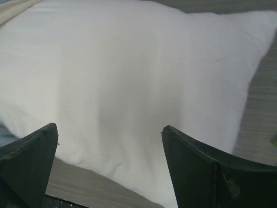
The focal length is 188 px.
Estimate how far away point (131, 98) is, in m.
0.235
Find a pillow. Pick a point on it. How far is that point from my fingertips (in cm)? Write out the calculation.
Where the fingertips would meet: at (108, 129), depth ≈ 14.9 cm
Pillow: at (113, 78), depth ≈ 23.8 cm
Forward = object depth − fingertip depth = 23.8 − 14.9 = 8.9 cm
Right of the fingertips ≈ 0.4 cm
Down from the fingertips ≈ -5.4 cm
Straight-line distance = √(forward² + right² + down²) = √(8.9² + 0.4² + (-5.4)²) = 10.4 cm
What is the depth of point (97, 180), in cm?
43.0
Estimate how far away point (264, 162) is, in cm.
33.4
